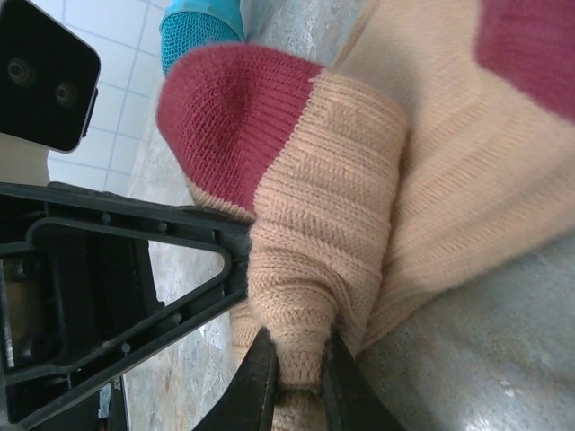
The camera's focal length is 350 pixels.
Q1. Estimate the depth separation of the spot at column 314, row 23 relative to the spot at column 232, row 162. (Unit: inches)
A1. 2.3 inches.

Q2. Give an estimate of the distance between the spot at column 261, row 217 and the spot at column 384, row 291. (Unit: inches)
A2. 1.5 inches.

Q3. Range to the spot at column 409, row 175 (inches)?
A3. 3.5 inches.

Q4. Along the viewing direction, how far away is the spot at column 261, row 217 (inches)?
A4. 3.5 inches.

